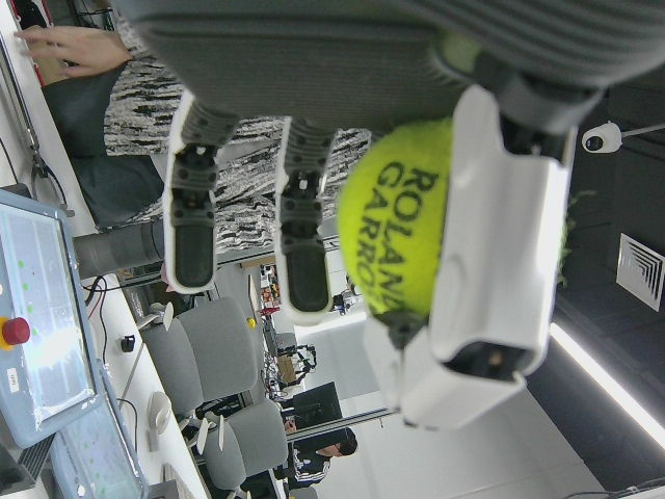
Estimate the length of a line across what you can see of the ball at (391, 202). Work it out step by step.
Real size ≈ 3.8 cm
Edge pixels: (380, 314), (400, 126)
Apparent size = √((400 - 380)² + (314 - 126)²) = 189 px
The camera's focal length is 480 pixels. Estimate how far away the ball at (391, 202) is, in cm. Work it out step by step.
Distance from the camera = focal length × real size / apparent size = 480 × 3.8 / 189 = 9.7 cm
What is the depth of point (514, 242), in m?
0.070
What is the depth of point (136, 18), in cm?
7.7
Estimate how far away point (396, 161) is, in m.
0.094
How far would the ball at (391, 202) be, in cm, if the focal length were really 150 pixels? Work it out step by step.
Distance from the camera = focal length × real size / apparent size = 150 × 3.8 / 189 = 3.0 cm
